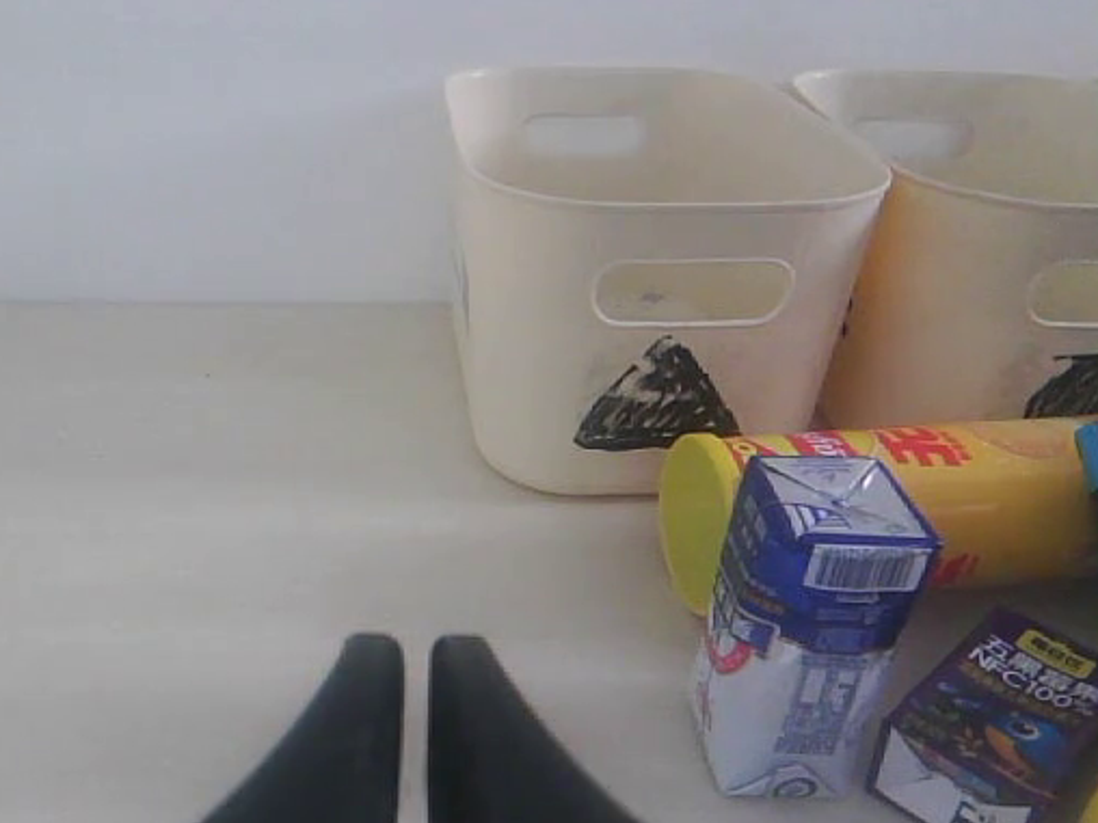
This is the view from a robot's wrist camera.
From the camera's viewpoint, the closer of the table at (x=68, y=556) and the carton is the carton.
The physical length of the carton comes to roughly 11.5 centimeters.
